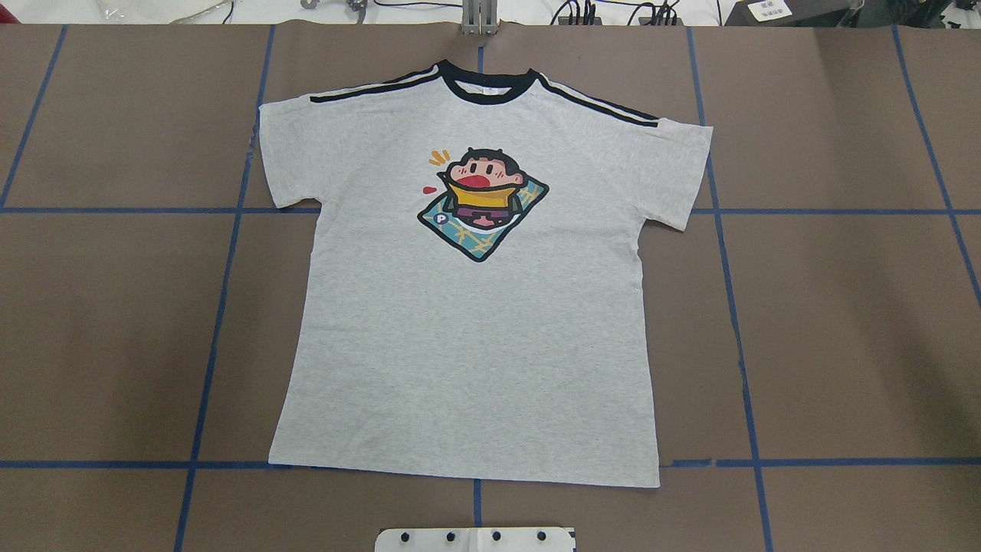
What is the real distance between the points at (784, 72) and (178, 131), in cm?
111.4
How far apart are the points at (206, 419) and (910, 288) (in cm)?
110.2
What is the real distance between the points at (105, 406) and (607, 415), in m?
0.731
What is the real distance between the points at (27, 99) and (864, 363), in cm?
149.4
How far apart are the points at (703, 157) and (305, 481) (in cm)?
81.9
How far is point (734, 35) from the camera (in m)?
1.034
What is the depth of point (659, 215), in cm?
89.0
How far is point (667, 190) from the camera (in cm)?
91.4
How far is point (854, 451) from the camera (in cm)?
76.8
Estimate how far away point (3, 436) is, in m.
0.760
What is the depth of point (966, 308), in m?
0.855
